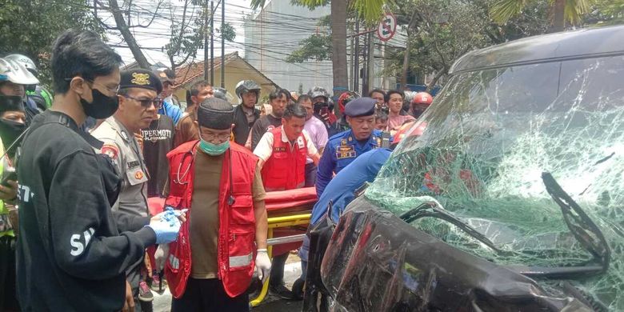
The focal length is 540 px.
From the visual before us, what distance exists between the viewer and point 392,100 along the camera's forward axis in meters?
6.70

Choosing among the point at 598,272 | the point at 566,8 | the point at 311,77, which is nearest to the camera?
the point at 598,272

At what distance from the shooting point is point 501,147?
1.99m

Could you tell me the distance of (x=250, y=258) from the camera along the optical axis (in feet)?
10.1

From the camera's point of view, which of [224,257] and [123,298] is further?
[224,257]

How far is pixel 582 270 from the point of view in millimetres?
1417

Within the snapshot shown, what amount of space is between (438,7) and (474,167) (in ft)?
69.8

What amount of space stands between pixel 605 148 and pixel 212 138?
1.96 metres

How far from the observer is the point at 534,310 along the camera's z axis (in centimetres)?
133

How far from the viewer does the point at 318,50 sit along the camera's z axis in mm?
30031

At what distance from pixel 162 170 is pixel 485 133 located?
11.2ft

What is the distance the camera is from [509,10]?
9258 millimetres

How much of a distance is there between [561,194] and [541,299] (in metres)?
0.40

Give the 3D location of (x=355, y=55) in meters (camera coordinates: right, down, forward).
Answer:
(1.92, -4.42, 23.58)

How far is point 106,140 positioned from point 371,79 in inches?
759

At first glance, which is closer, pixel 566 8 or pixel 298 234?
pixel 298 234

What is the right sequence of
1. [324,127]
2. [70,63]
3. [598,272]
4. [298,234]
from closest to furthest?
1. [598,272]
2. [70,63]
3. [298,234]
4. [324,127]

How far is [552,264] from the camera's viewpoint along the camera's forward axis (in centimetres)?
149

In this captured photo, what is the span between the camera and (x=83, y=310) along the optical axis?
1.93 m

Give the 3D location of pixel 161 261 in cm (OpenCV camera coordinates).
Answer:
(-85, 59, 300)

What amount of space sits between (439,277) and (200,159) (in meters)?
1.84

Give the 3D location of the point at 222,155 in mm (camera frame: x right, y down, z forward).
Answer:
(-513, -2, 3051)
